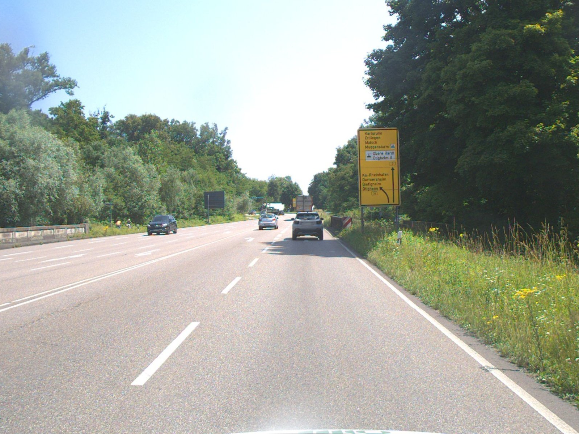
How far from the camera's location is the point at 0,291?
43.5ft

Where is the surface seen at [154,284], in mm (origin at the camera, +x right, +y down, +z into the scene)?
(-2965, 1420, 13029)

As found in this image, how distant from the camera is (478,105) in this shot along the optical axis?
22.1m

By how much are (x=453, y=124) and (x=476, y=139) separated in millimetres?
4354

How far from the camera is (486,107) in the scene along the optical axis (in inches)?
853

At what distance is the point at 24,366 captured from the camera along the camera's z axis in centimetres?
601

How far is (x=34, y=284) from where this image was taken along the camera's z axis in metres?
14.4

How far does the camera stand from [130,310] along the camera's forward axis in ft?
30.6

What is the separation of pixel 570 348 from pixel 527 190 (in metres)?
26.5

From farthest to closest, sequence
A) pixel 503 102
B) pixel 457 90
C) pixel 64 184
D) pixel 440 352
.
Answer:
pixel 64 184 → pixel 457 90 → pixel 503 102 → pixel 440 352

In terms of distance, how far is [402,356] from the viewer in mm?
6374

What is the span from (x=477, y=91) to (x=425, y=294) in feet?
45.4

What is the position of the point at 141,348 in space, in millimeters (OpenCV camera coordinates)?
(-1697, 1438, 6786)

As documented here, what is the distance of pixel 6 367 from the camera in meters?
5.90

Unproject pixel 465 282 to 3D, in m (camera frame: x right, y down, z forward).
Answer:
(3.06, 1.09, 10.09)

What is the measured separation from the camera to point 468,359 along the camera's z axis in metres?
6.37

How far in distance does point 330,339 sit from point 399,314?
86.0 inches

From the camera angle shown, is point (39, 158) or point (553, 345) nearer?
point (553, 345)

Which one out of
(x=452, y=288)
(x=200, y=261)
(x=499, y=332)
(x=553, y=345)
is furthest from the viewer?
(x=200, y=261)

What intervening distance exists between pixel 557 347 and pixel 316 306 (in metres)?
4.34

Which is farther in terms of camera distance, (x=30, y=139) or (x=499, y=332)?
(x=30, y=139)

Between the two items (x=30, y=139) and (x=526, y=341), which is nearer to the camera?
(x=526, y=341)

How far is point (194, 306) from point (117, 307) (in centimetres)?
125
